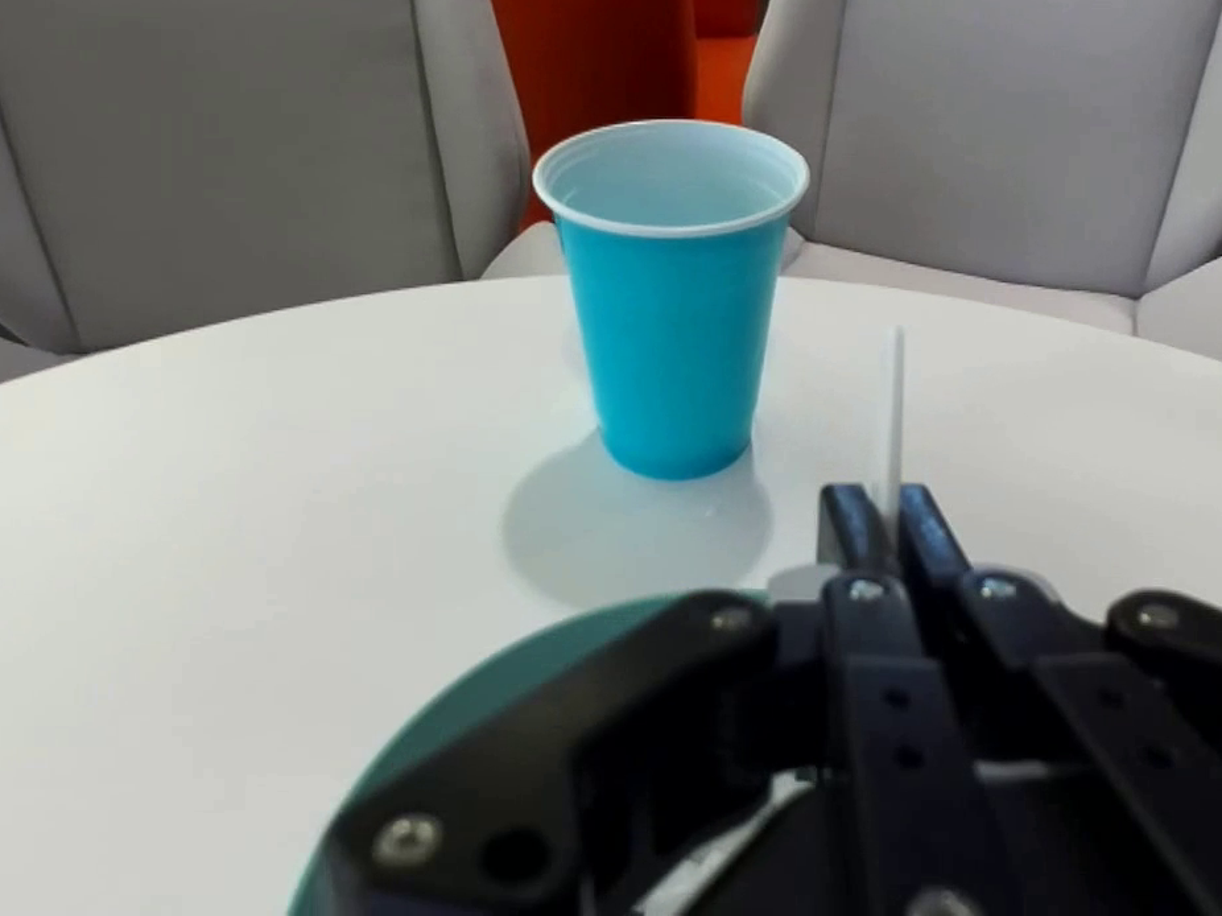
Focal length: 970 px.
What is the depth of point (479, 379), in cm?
44.2
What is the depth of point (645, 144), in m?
0.370
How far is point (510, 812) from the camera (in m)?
0.089
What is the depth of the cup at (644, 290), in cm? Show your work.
Actual span: about 13.1 cm
Edge pixels: (608, 451), (684, 120)
Span in pixels = sqrt((684 - 608)^2 + (451 - 120)^2) = 340 px
Depth = focal length * actual span / span in pixels = 970 * 13.1 / 340 = 37.4 cm
